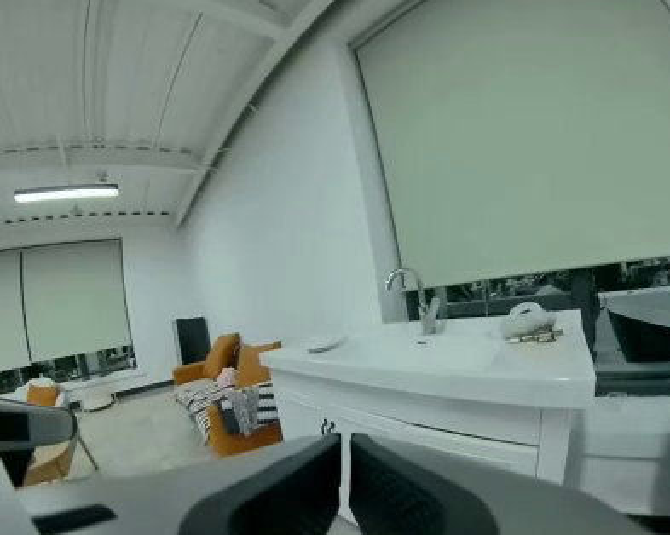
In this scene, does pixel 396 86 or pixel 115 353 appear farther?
pixel 115 353

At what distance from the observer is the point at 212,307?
3.182m

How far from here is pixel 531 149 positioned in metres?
0.829

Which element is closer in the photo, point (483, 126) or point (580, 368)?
point (580, 368)

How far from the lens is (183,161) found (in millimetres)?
2785

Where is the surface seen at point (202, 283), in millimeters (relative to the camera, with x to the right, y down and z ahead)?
(-1913, 191, 3497)

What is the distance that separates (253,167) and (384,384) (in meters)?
2.123

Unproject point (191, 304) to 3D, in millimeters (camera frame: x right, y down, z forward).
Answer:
(-2513, 580, 4174)

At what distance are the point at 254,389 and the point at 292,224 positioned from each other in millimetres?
1045

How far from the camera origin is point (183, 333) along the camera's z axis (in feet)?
10.873

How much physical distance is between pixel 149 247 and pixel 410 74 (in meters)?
4.561

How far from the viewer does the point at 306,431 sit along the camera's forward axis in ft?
2.674

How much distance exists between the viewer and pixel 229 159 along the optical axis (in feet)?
8.409

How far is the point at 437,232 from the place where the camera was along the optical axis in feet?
3.766

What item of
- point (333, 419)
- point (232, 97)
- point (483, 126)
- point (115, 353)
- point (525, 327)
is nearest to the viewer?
point (525, 327)

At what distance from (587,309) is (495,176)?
2.098ft

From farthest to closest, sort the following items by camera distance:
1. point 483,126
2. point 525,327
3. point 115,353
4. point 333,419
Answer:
point 115,353 → point 483,126 → point 333,419 → point 525,327

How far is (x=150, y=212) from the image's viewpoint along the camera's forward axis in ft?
13.197

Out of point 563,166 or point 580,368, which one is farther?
point 563,166

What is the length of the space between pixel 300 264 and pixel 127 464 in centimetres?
206.6

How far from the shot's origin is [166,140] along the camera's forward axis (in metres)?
2.501

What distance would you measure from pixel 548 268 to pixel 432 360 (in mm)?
642

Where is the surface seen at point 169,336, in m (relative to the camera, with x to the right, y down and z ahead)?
(-2.815, 1.082, 3.844)
